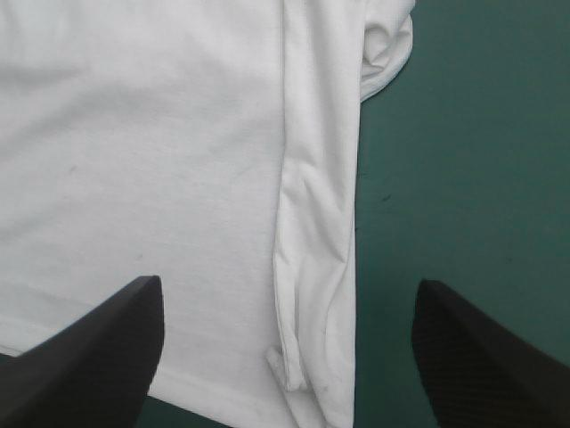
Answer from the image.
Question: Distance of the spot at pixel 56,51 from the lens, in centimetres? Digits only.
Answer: 36.8

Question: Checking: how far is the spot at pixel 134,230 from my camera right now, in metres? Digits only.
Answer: 0.333

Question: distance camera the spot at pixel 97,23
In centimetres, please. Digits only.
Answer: 36.7

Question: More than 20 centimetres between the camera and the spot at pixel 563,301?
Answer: Yes

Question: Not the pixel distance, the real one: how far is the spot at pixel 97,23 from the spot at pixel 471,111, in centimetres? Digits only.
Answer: 30.2

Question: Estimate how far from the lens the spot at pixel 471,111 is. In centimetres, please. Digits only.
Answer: 30.9

